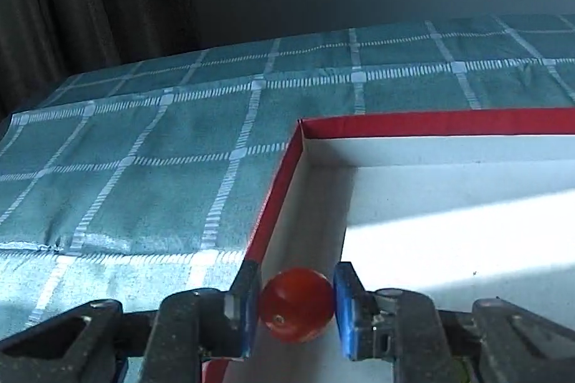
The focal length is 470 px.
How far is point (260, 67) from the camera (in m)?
0.48
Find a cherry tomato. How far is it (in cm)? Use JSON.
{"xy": [295, 301], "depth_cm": 13.4}
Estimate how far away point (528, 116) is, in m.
0.26
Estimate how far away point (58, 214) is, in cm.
29.8
